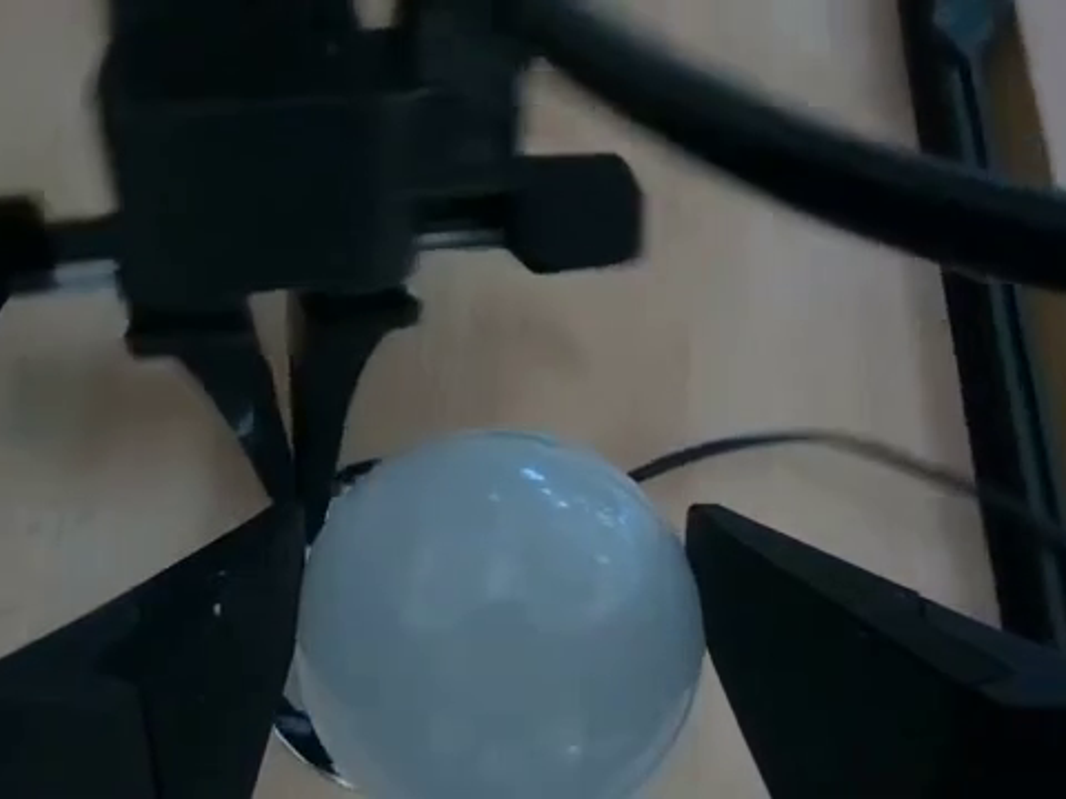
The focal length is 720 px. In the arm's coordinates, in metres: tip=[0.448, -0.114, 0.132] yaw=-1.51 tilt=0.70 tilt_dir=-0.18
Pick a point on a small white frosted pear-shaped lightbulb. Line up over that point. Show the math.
Small white frosted pear-shaped lightbulb: at (498, 600)
Where the gripper would land: (496, 524)
Offset right in the picture ≈ -0.004 m
Offset up in the picture ≈ -0.012 m
Picture right, in the arm's axes = (cos(yaw), sin(yaw)) = (cos(-1.51), sin(-1.51)) = (0.061, -0.998)
Picture up, in the arm's axes = (-sin(yaw), cos(yaw)) = (0.998, 0.061)
Move = offset right × picture right + offset up × picture up = -0.004 × (0.061, -0.998) + (-0.012) × (0.998, 0.061) = (-0.012, 0.003) m
Target = tip + move = (0.448, -0.114) + (-0.012, 0.003) = (0.436, -0.111) m
Length of the move = √((-0.012)² + 0.003²) = 0.012 m
Already lined up (within 0.02 m)? 0.012 < 0.02, so yes
